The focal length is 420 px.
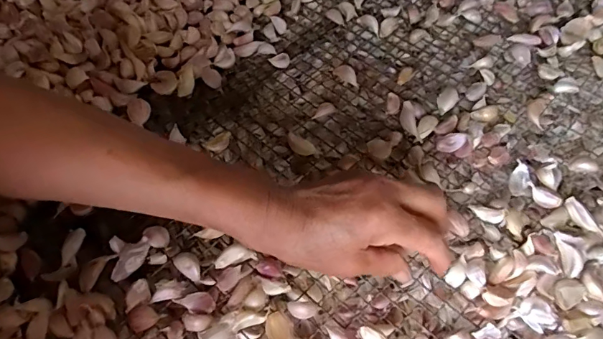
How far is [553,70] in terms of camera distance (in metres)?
0.42

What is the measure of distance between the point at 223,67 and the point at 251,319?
260mm

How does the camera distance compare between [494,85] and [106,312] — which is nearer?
[106,312]

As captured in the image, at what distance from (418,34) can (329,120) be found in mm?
143

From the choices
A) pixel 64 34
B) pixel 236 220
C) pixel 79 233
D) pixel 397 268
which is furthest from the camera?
pixel 64 34

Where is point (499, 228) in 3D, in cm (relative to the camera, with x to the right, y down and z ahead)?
(16.3, 4.9, 34.4)

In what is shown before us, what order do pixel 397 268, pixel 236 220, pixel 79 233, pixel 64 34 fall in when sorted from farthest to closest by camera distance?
pixel 64 34, pixel 79 233, pixel 397 268, pixel 236 220

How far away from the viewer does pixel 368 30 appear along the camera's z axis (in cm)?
46.8

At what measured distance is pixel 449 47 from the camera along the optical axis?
45.6cm

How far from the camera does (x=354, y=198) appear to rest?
27.1 cm

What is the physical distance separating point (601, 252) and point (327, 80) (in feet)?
0.92

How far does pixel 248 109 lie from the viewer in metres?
0.43

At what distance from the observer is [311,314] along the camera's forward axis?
0.31 m

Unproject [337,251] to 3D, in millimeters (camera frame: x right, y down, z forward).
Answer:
(24, 53, 270)

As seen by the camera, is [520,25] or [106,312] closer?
[106,312]

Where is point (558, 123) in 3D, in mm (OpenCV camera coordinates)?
(255, -46, 414)

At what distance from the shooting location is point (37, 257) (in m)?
0.33

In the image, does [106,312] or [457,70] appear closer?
[106,312]

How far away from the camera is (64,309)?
313mm

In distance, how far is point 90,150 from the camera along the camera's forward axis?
0.25m

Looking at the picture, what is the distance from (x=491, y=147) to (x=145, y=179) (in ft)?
0.98

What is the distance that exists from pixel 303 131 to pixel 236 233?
0.536 feet

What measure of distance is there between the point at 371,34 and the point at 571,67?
212 millimetres
